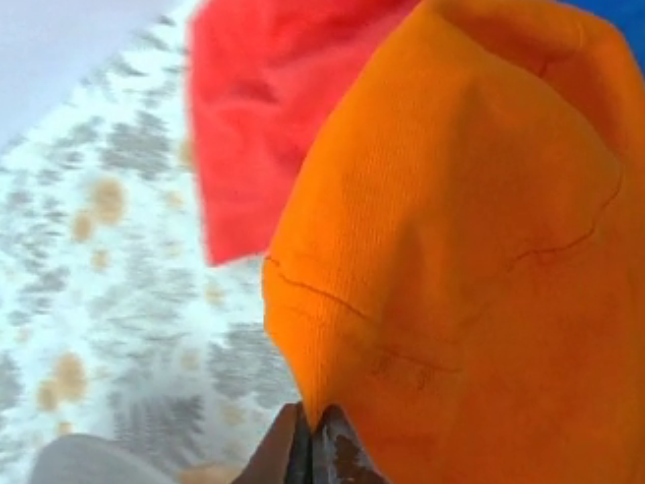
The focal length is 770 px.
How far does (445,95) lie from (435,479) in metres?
0.081

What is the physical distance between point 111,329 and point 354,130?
563 millimetres

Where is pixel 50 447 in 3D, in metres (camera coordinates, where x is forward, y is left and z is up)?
(0.529, 0.192, -0.145)

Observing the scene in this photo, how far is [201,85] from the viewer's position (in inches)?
22.94

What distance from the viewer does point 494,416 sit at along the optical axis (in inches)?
6.68

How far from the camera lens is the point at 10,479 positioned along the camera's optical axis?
76.7 cm

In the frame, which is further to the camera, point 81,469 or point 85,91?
point 85,91

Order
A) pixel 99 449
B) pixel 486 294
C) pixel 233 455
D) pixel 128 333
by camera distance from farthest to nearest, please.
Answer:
1. pixel 128 333
2. pixel 233 455
3. pixel 99 449
4. pixel 486 294

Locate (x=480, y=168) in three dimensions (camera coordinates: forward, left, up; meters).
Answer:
(0.168, -0.034, 0.016)

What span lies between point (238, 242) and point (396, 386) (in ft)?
1.414

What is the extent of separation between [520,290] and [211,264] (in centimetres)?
43.7

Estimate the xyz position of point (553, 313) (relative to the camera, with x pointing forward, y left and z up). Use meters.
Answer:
(0.180, -0.054, -0.017)

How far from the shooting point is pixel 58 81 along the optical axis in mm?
679

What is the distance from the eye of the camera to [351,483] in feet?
0.310

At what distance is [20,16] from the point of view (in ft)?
1.899

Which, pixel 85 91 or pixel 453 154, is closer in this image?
pixel 453 154

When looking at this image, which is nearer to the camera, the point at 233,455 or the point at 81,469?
the point at 81,469

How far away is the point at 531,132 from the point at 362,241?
49mm

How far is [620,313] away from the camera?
18.6cm

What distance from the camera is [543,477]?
6.83 inches

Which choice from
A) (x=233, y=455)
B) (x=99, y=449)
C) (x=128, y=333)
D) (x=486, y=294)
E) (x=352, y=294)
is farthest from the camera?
(x=128, y=333)

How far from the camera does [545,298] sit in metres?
0.180

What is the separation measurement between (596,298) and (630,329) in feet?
0.040
